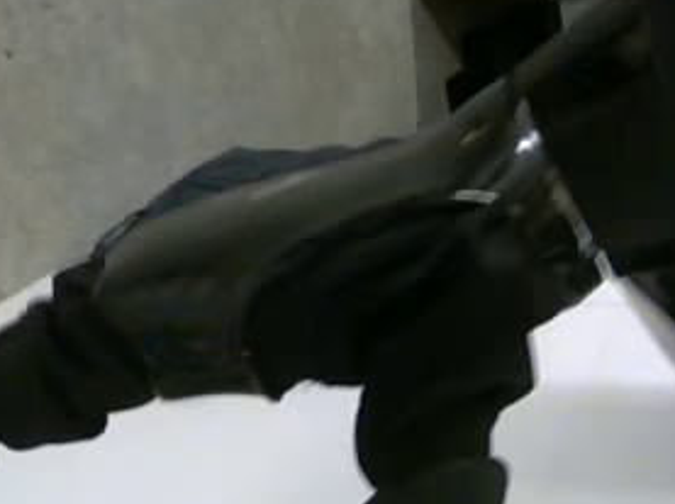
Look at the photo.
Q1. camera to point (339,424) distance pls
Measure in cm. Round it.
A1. 50 cm

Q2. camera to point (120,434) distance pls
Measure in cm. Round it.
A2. 54 cm

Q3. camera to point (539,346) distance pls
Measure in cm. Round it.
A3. 54 cm

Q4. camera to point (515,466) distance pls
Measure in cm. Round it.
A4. 44 cm

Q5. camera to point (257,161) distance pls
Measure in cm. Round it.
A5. 73 cm

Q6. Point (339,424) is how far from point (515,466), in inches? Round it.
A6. 4 in

